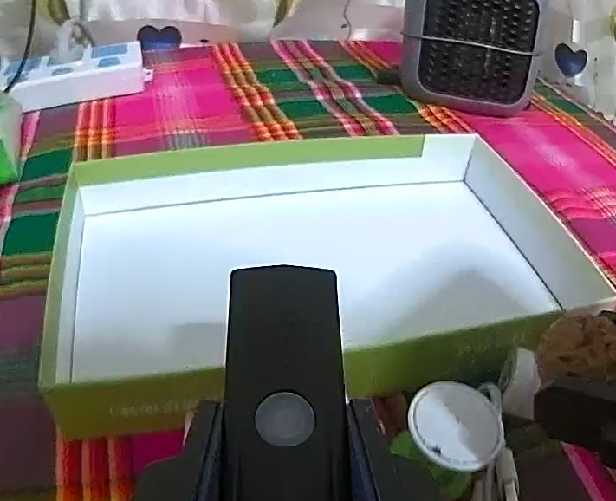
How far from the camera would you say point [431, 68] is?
Approximately 41.5 cm
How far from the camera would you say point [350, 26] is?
Approximately 56.7 cm
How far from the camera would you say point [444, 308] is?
Approximately 24.9 cm
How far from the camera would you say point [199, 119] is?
Approximately 39.6 cm
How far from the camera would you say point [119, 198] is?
Approximately 28.3 cm
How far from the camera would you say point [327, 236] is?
Approximately 28.4 cm
